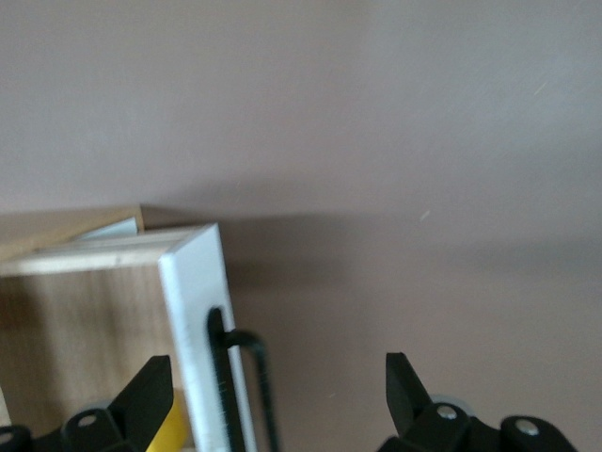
Operator: Range to the handle? A rough figure will do. Answer in a sentence. If it isn't there, say 'N/A'.
Robot: The handle lies at roughly 10in from the camera.
